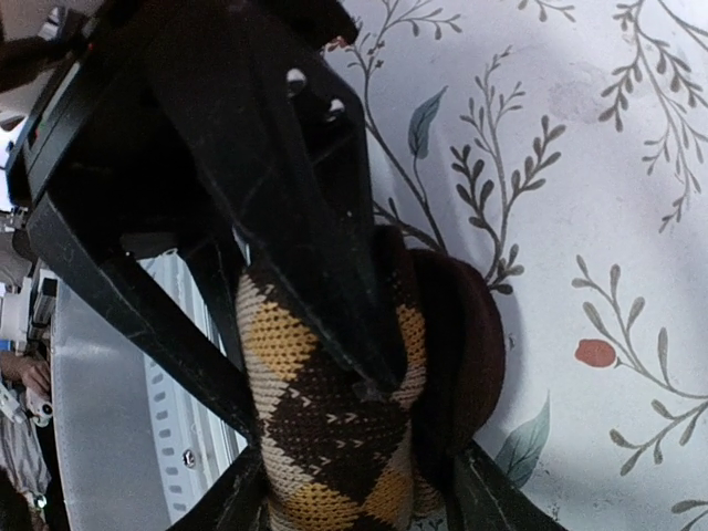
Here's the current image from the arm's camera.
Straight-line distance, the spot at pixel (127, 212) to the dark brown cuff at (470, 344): 0.091 meters.
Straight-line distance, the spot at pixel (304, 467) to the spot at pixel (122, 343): 0.242 meters.
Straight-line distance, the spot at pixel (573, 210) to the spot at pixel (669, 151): 0.034 meters.
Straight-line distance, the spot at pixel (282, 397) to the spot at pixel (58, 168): 0.070 meters.
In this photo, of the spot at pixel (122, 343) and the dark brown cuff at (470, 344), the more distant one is the spot at pixel (122, 343).
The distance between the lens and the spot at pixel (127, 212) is 0.082 meters.
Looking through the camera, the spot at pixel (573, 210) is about 0.089 meters away.
